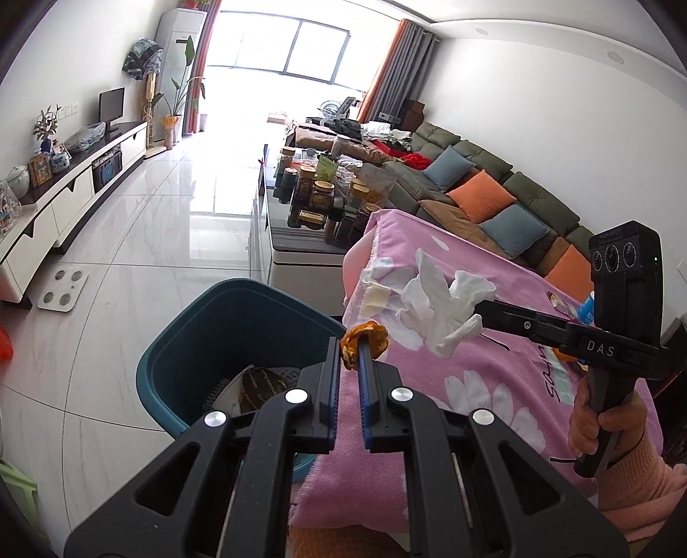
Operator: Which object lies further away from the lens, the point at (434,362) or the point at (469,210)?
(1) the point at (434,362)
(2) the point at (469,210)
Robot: 2
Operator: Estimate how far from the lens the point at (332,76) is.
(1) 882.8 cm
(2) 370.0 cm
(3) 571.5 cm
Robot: 2
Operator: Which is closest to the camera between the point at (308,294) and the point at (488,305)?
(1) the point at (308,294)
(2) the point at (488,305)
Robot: 2
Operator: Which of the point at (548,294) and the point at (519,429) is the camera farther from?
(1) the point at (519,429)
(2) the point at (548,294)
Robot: 2
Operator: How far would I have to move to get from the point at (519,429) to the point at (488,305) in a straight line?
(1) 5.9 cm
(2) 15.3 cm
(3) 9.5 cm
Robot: 2
